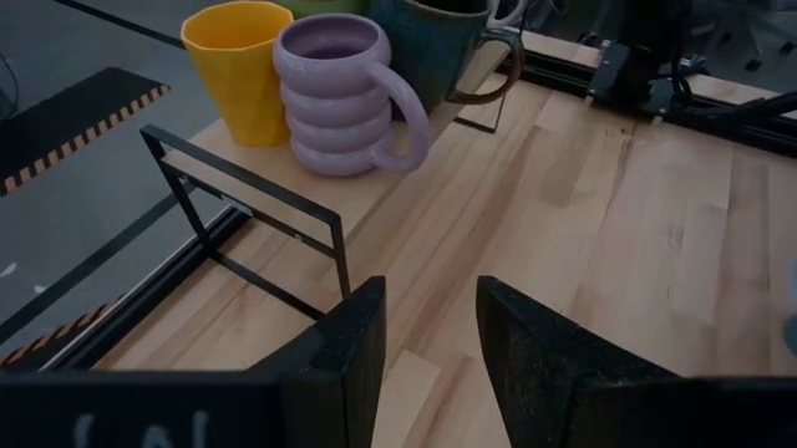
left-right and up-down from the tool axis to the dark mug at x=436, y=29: right 2 cm and up 9 cm
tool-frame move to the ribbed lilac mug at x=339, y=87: left 5 cm, up 5 cm and forward 20 cm
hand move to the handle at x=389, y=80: left 2 cm, up 6 cm and forward 19 cm
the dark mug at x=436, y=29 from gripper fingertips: 26 cm
